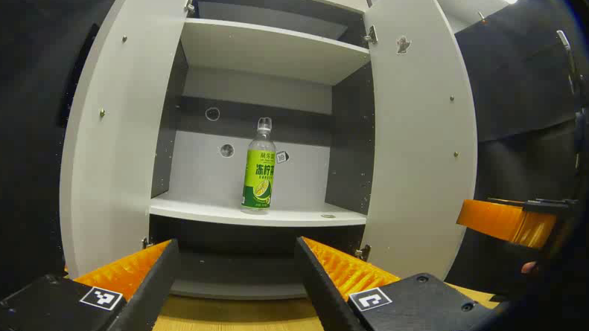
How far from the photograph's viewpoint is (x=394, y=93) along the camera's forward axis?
448mm

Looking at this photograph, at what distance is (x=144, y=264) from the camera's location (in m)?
0.10

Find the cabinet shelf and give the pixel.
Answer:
(211, 210)

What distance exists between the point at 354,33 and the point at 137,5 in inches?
22.97

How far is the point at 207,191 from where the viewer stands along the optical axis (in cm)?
64.5

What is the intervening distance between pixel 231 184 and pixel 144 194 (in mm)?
352

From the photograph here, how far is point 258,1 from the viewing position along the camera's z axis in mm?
483

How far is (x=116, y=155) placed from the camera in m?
0.21

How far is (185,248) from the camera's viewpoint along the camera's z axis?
2.007 ft

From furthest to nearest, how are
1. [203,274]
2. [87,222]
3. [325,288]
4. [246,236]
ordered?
[246,236], [203,274], [87,222], [325,288]

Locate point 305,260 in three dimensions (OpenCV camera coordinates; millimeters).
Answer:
(10, 68, 142)

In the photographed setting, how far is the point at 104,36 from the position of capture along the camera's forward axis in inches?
5.02

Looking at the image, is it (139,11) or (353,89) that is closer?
(139,11)

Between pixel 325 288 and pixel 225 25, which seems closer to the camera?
pixel 325 288

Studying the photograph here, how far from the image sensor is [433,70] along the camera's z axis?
0.33m

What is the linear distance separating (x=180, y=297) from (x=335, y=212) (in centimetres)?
48.1

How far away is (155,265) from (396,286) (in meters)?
0.12

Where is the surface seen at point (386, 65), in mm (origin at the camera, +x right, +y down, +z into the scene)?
(215, -236, 463)
